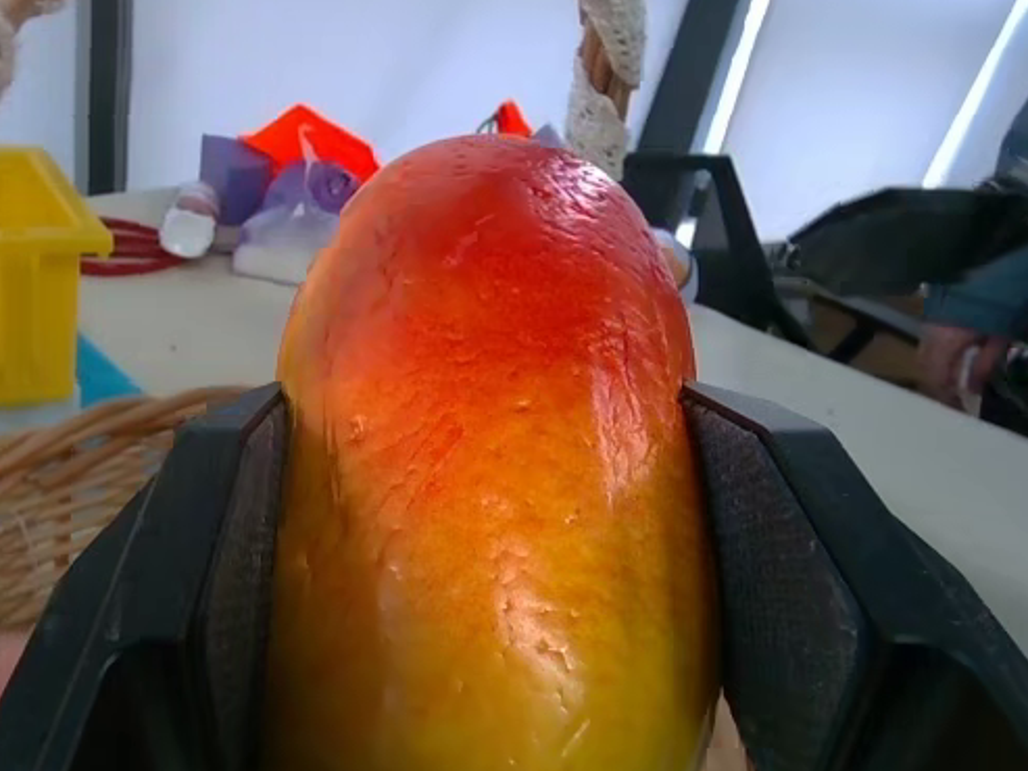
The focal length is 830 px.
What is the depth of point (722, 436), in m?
0.086
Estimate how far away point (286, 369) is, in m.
0.099
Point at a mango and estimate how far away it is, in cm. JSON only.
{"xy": [493, 644], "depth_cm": 7.1}
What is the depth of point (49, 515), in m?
0.218
